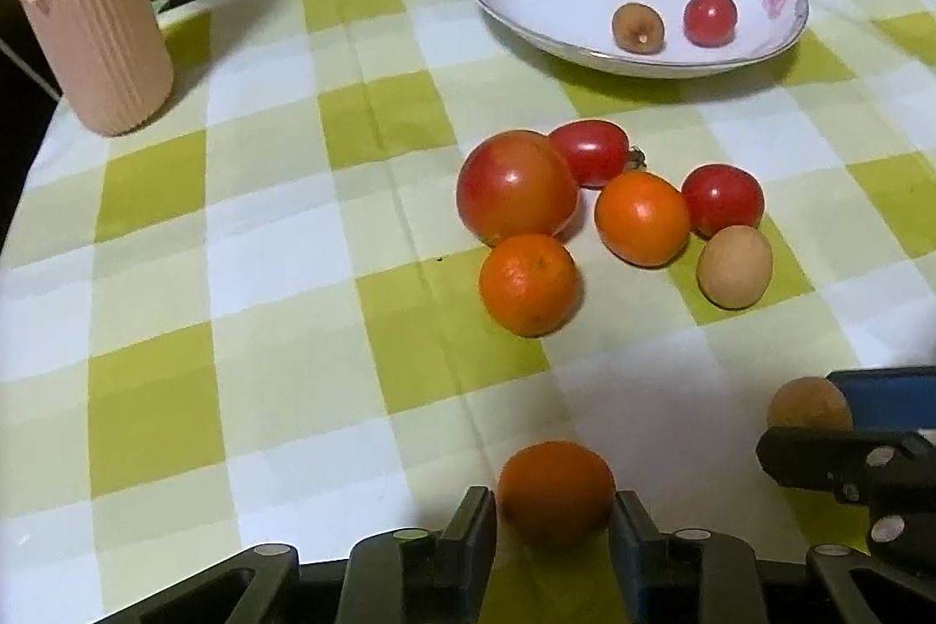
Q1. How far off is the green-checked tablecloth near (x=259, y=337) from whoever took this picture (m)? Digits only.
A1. 0.206

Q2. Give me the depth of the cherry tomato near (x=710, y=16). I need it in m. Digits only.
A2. 0.278

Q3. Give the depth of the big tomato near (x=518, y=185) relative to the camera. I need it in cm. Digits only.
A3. 20.6

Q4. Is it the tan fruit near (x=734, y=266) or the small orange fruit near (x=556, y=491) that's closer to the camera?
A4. small orange fruit

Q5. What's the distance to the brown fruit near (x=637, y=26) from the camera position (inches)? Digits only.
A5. 10.7

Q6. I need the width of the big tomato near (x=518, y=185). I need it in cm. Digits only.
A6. 4.1

